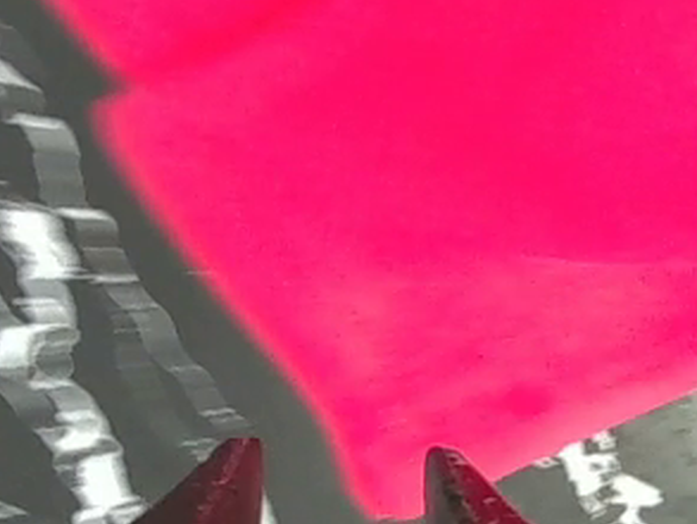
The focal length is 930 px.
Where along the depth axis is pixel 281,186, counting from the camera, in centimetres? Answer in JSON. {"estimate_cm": 20.2}
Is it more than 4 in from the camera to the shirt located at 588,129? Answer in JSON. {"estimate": true}
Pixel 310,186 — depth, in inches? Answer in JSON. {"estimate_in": 7.8}
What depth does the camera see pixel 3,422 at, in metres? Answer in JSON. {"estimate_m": 0.268}
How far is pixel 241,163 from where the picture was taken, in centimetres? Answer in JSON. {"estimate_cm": 20.3}
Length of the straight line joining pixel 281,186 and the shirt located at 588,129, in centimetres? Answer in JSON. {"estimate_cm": 6.5}
